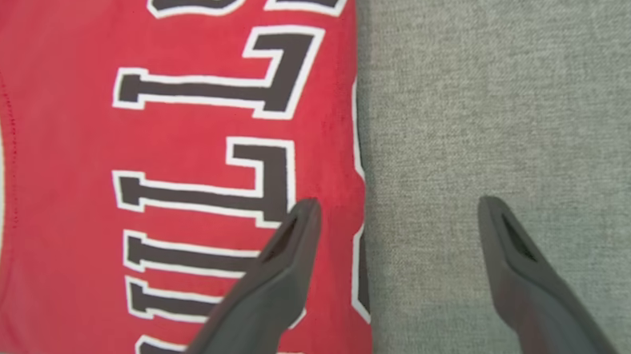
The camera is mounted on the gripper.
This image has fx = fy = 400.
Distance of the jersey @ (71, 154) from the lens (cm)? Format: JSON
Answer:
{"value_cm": 15.0}
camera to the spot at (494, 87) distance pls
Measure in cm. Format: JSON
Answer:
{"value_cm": 11.8}
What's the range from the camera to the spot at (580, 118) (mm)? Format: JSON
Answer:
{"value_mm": 109}
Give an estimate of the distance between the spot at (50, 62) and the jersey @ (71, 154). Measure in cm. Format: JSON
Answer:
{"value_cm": 3.4}
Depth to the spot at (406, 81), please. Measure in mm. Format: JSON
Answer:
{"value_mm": 128}
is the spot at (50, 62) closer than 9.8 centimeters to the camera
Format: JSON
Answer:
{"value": false}
